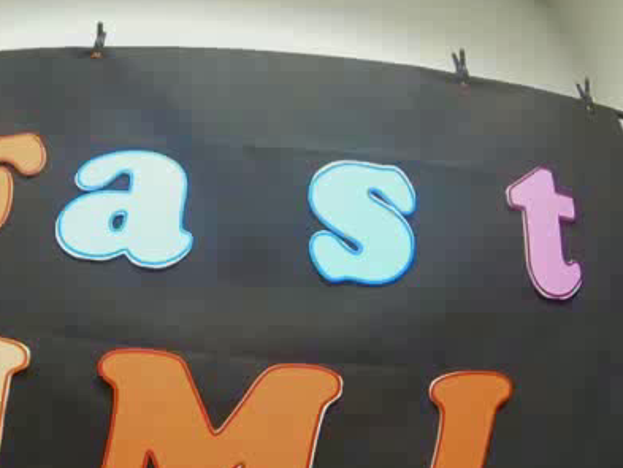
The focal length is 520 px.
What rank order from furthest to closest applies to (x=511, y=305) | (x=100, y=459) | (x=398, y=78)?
1. (x=398, y=78)
2. (x=511, y=305)
3. (x=100, y=459)

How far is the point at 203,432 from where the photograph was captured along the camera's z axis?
60.1cm

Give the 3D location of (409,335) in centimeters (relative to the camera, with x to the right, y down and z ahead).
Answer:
(14.5, 15.2, 69.2)

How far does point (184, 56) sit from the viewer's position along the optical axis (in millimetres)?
904

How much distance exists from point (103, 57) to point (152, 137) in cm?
24.5

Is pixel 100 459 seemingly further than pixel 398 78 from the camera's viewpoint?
No

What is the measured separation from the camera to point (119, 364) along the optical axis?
2.015 feet

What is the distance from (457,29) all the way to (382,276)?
1446 mm

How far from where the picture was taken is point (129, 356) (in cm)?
62.1

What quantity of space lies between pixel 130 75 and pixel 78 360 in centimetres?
58.0

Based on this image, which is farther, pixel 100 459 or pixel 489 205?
pixel 489 205

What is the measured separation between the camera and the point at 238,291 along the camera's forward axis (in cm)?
69.2

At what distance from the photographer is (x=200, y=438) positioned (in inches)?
23.54

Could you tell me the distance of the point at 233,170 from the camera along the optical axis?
0.78 metres

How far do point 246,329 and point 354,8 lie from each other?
149.1cm

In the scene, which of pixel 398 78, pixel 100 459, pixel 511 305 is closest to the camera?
pixel 100 459

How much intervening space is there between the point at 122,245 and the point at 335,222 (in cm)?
31.5

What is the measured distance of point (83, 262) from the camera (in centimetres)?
66.4

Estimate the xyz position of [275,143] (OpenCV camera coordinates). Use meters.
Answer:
(-0.055, -0.168, 0.835)

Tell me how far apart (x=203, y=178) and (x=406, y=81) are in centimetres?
47.7

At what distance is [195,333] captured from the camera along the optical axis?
65.2 centimetres

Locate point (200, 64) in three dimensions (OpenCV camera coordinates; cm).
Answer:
(-18.7, -36.5, 90.3)

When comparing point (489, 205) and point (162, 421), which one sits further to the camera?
point (489, 205)
